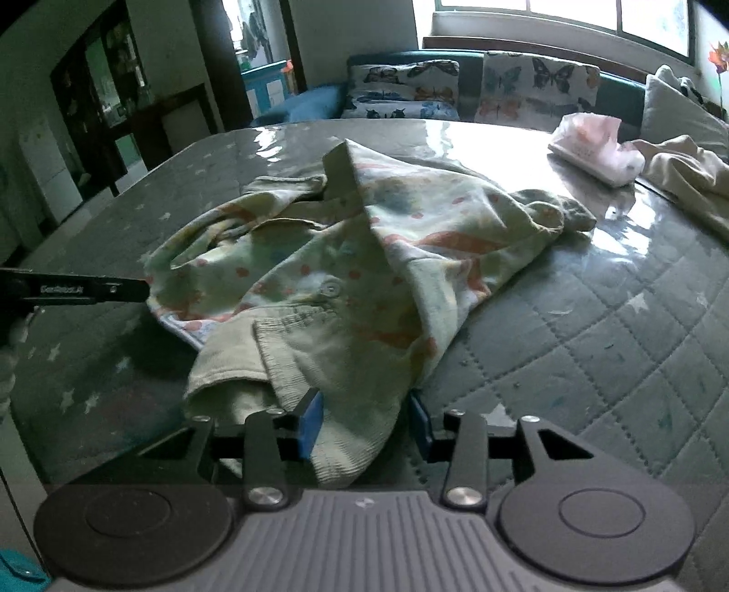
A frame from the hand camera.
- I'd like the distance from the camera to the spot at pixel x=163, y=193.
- 464 millimetres
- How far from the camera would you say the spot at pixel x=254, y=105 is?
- 2663 millimetres
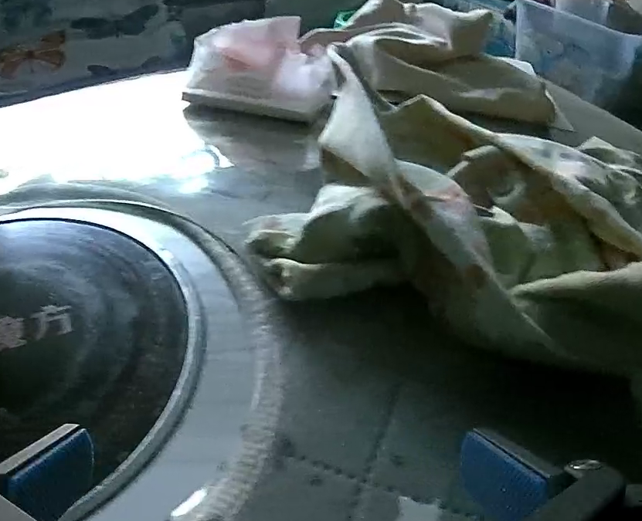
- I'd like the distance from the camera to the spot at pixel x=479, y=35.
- 531 millimetres
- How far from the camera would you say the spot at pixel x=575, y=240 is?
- 290 millimetres
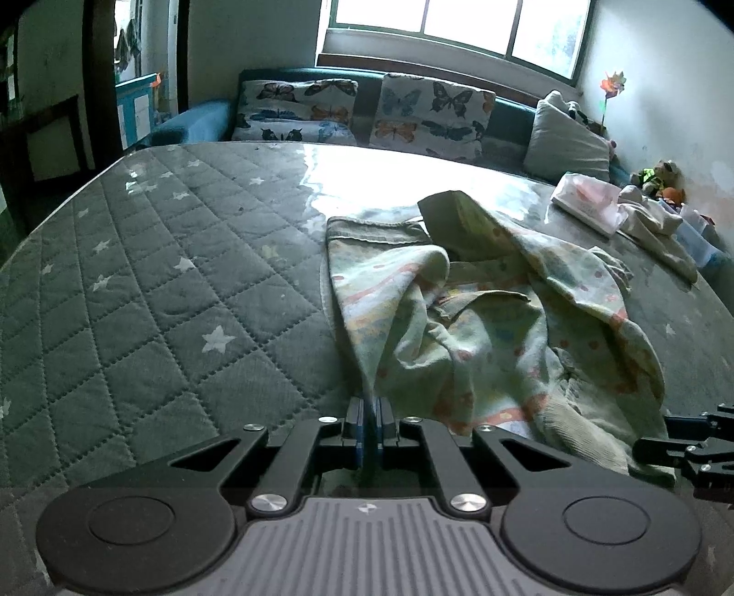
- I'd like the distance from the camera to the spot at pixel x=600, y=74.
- 1613 millimetres
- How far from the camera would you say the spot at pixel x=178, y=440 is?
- 162 millimetres
